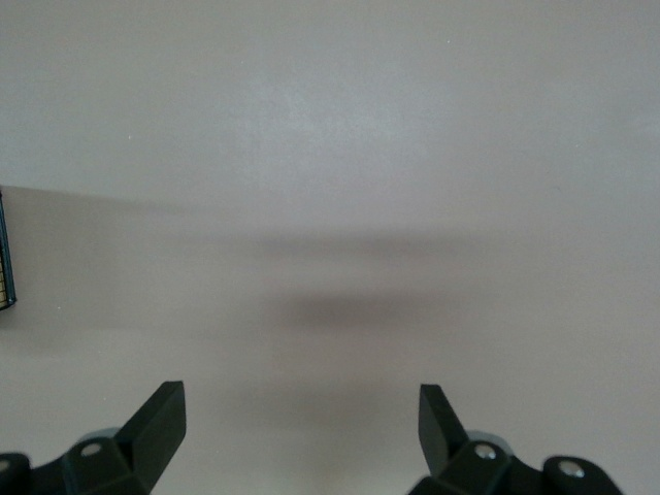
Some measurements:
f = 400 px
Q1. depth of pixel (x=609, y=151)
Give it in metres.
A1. The depth is 0.481m.

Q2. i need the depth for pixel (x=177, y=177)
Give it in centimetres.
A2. The camera is 49.2cm from pixel (x=177, y=177).

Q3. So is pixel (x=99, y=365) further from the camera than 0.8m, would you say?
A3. No.

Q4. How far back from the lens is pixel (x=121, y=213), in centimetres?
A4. Depth: 50.1cm.

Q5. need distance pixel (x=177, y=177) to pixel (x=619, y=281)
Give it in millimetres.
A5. It comes to 576mm.

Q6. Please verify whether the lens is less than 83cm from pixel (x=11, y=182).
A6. Yes.

